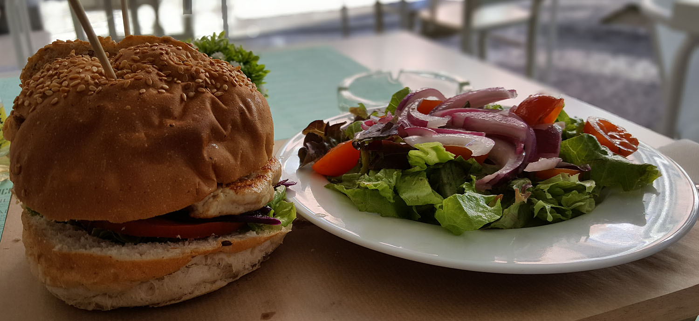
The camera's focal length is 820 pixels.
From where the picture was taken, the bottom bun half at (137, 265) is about 0.34 m away.
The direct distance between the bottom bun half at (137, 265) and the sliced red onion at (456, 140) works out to 0.17 m.
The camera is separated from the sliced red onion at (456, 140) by 0.42 m.
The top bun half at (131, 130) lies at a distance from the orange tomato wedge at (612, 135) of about 0.27 m.
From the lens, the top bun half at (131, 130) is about 0.34 m away.
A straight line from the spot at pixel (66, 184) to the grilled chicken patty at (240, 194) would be 0.07 m long.
